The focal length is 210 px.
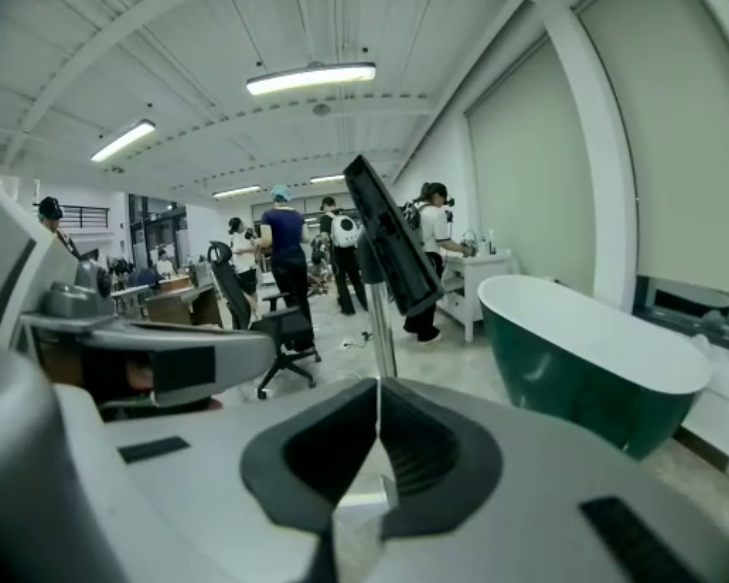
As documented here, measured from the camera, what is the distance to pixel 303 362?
1.891m

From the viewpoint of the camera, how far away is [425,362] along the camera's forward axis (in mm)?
1661

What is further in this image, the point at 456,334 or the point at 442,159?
the point at 442,159

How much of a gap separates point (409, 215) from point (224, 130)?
109.64 inches

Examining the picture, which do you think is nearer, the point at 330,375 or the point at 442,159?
the point at 330,375

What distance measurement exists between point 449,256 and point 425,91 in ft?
7.308

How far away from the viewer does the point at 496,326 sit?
3.269 ft

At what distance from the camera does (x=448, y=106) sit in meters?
2.137

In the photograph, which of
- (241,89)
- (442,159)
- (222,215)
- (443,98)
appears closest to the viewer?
(241,89)

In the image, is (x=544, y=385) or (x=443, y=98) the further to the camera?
(x=443, y=98)

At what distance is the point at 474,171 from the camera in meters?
2.180

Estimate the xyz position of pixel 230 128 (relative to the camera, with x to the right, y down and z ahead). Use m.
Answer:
(-1.845, -2.117, 2.138)

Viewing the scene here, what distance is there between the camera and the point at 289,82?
1338 mm

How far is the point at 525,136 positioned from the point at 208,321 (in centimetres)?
398.7

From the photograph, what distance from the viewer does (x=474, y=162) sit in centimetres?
213.8

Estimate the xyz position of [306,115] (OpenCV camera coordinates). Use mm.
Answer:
(-772, -2186, 2142)

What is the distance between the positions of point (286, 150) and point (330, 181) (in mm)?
1223

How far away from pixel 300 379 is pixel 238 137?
351.2cm

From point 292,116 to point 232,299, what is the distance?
7.847ft

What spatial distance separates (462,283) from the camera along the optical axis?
1800mm

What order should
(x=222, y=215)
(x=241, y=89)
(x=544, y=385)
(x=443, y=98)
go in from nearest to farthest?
(x=544, y=385) → (x=241, y=89) → (x=443, y=98) → (x=222, y=215)

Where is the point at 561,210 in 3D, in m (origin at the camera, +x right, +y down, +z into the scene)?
(1.492, -0.592, 1.173)

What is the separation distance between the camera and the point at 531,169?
1.352m
